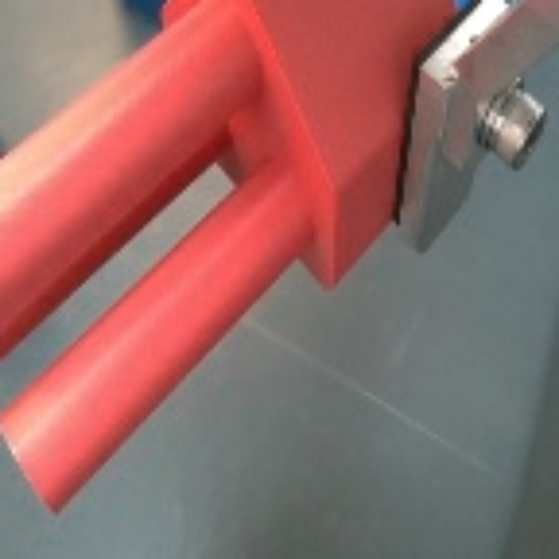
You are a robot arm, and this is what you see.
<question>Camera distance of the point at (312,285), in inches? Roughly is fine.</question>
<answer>About 12 inches.</answer>
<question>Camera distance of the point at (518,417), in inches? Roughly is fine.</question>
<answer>About 11 inches.</answer>
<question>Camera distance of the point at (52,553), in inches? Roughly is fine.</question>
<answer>About 10 inches.</answer>
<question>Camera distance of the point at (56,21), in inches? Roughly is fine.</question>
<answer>About 16 inches.</answer>
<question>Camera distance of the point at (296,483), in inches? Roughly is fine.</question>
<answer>About 11 inches.</answer>
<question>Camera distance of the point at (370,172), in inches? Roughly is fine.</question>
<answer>About 5 inches.</answer>
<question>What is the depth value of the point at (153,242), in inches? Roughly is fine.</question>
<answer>About 13 inches.</answer>
